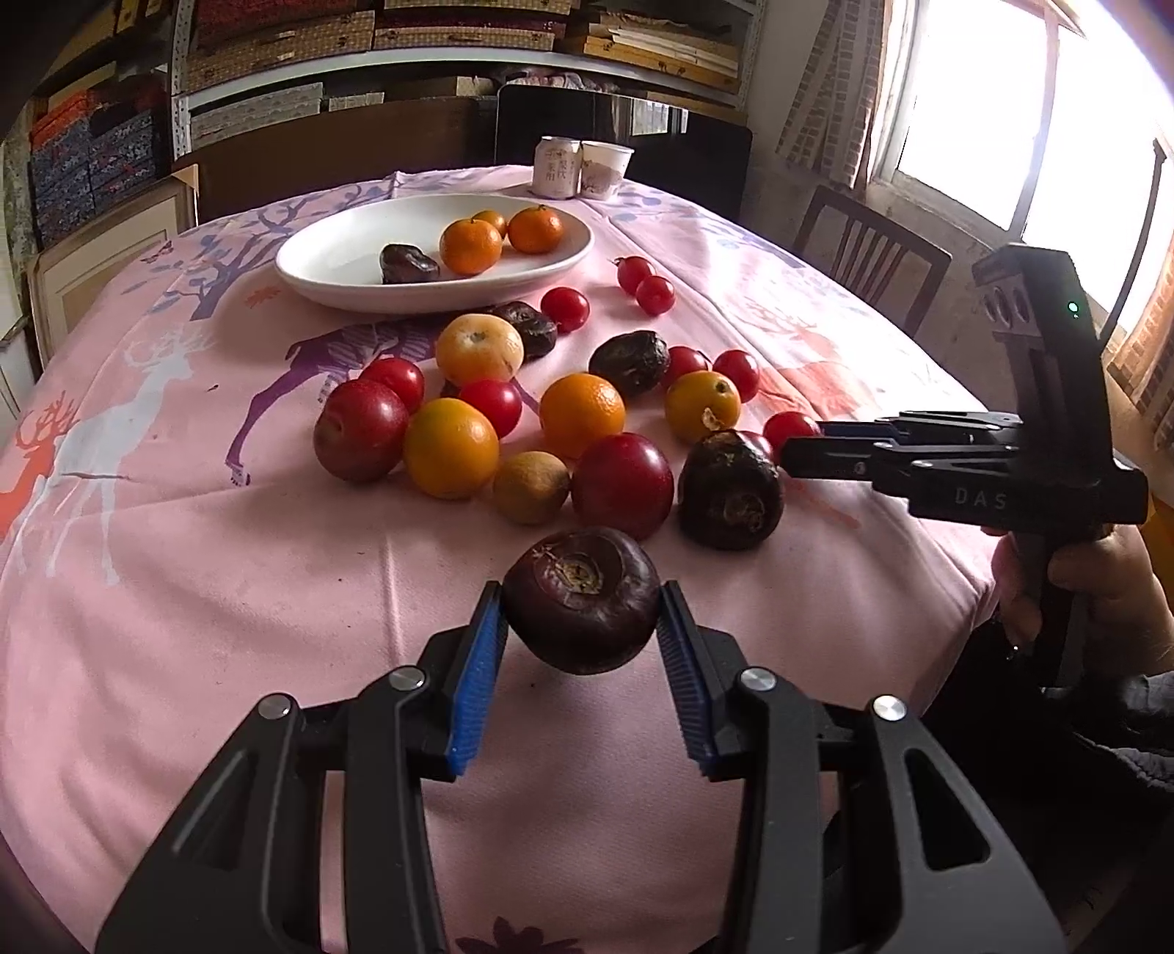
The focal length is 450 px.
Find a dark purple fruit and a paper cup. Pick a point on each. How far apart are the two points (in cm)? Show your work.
Dark purple fruit: pixel (580, 597), depth ≈ 10.7 cm
Paper cup: pixel (605, 164), depth ≈ 51.0 cm
Difference in the image plane ≈ 47.0 cm
Depth difference = 51.0 − 10.7 = 40.3 cm
Total distance = √(difference in the image plane² + depth difference²) = √(47.0² + 40.3²) = 61.9 cm
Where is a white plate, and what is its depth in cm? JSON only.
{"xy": [328, 263], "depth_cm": 30.1}
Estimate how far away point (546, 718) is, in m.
0.116
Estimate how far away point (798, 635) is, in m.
0.144
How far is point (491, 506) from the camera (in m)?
0.175
